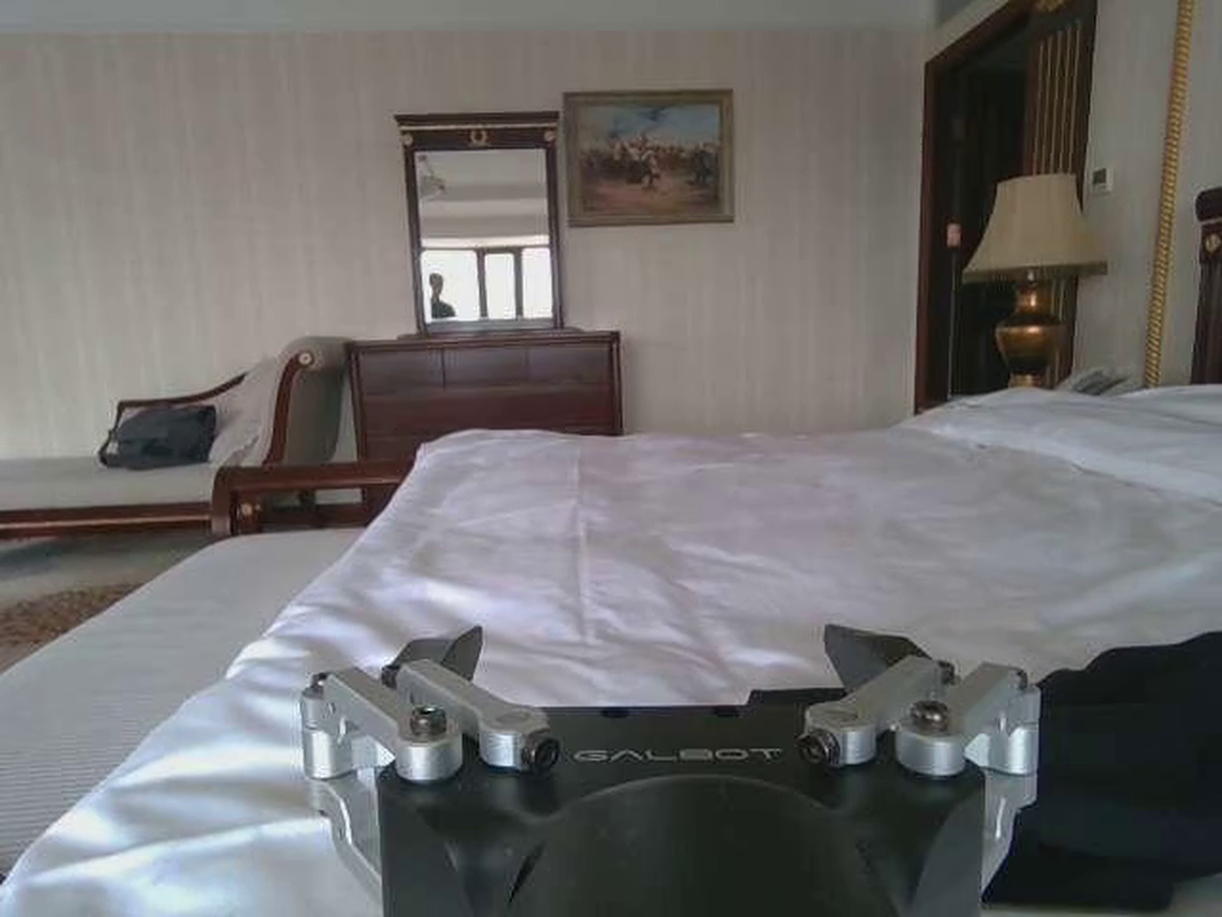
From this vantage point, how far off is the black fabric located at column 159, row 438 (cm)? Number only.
306.4
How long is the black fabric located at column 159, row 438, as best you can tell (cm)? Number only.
45.5
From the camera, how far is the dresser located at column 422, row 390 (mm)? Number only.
3206
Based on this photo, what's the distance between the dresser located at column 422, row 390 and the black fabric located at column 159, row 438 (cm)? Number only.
107.9
